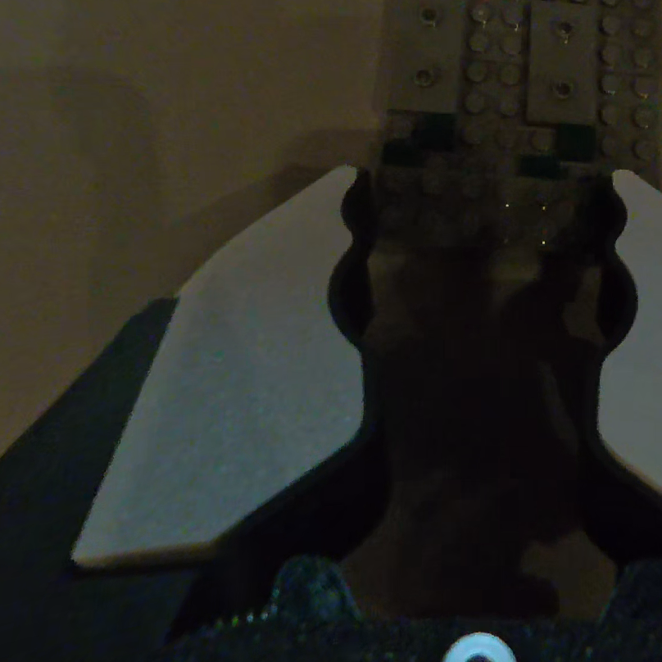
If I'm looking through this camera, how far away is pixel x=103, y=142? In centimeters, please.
16.4
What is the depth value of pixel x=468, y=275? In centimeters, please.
14.6
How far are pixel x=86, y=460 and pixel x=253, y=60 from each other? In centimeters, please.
11.3
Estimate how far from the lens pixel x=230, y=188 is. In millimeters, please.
158
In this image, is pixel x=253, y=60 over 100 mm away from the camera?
yes
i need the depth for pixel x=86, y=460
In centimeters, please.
8.0
